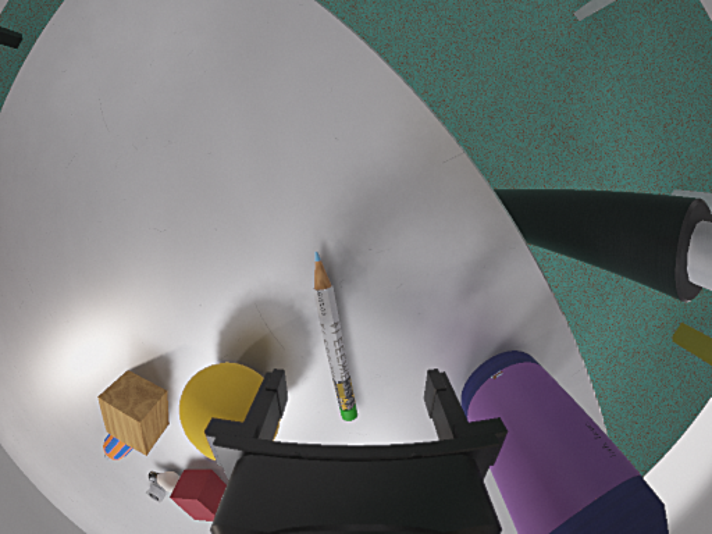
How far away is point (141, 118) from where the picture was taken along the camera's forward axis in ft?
0.416

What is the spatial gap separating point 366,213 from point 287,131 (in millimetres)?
57

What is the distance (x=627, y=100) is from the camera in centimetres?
89.8

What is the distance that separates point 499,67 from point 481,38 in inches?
5.79

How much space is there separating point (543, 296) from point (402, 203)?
10.2 cm

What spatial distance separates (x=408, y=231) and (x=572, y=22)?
171.3cm

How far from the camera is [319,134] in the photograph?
13.3 centimetres

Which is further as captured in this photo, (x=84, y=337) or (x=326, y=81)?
(x=84, y=337)

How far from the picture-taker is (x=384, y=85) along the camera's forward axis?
0.127 meters

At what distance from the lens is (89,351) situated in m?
0.164

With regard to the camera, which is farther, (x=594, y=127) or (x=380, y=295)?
(x=594, y=127)

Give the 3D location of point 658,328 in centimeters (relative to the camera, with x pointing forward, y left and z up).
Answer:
(120.4, -201.6, -41.3)

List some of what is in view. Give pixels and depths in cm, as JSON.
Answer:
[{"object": "cube", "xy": [199, 494], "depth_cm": 15.9}, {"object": "screwdriver", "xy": [114, 448], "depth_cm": 16.0}, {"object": "bulb", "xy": [164, 479], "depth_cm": 17.7}, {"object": "ball", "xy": [217, 399], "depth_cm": 11.6}, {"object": "block", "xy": [135, 410], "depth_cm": 13.8}, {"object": "pencil", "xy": [334, 341], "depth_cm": 14.7}]

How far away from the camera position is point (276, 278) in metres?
0.149

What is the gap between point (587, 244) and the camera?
24.6 centimetres

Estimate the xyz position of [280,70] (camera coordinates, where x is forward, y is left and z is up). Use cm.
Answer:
(12.4, 3.8, 10.0)

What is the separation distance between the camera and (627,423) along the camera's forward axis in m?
1.402

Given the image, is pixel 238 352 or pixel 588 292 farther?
pixel 588 292
